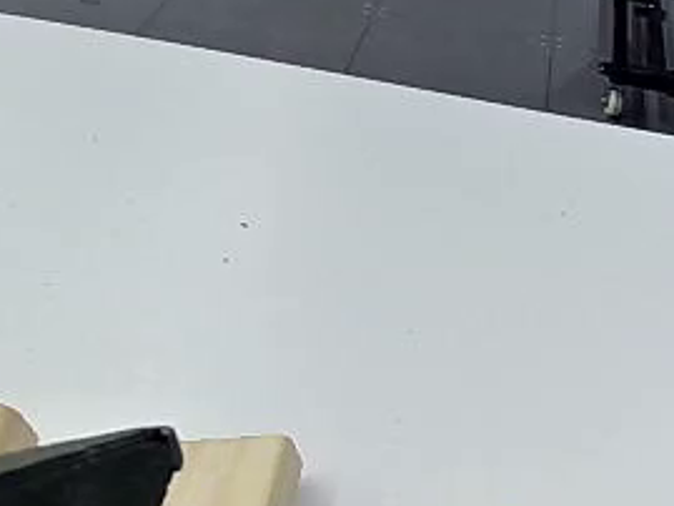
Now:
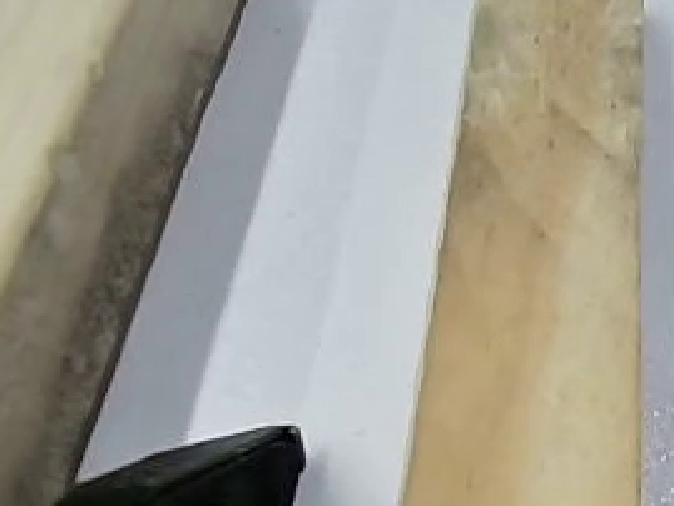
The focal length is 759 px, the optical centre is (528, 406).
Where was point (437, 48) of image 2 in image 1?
out of view
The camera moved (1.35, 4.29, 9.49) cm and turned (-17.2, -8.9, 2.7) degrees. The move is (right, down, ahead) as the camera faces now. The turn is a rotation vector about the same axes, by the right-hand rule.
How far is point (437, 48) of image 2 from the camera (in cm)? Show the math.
Match in image 1: out of view, so can't triangulate
Depth by eye: about 12.8 cm
